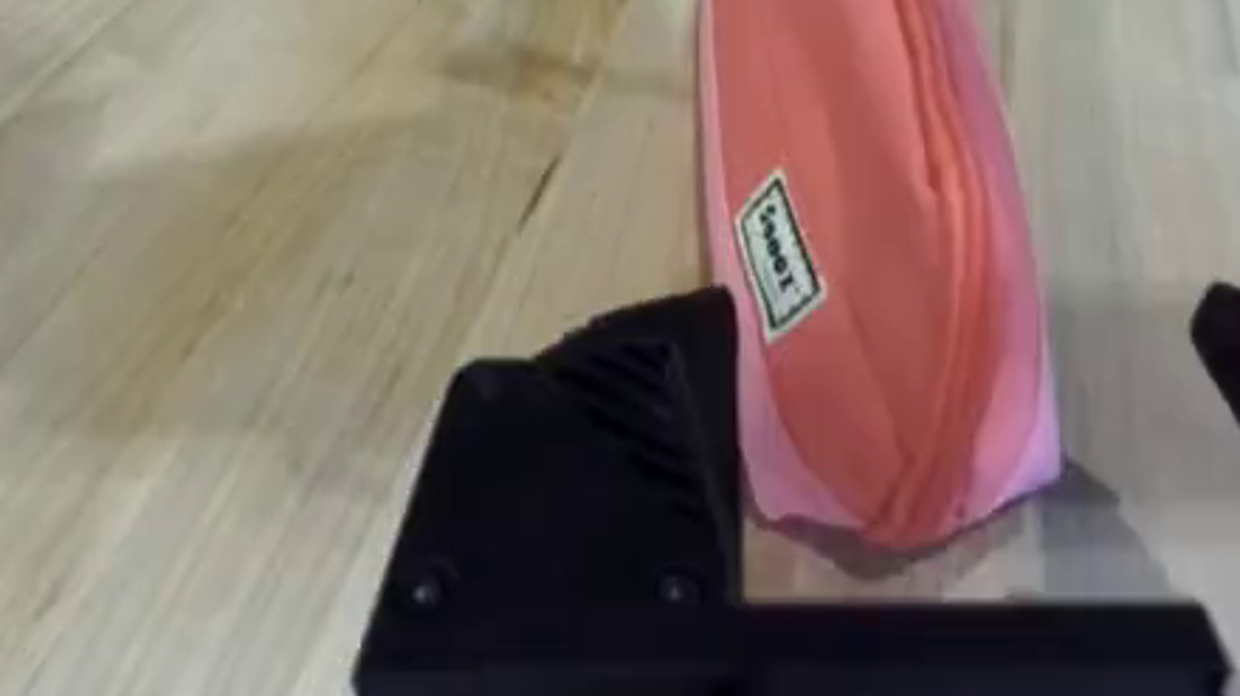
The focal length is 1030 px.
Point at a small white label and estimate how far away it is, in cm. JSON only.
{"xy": [779, 260], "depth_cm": 22.8}
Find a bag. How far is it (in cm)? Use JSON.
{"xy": [866, 204], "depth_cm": 22.1}
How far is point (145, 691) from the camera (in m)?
0.20
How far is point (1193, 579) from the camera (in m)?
0.25
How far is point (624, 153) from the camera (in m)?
0.31
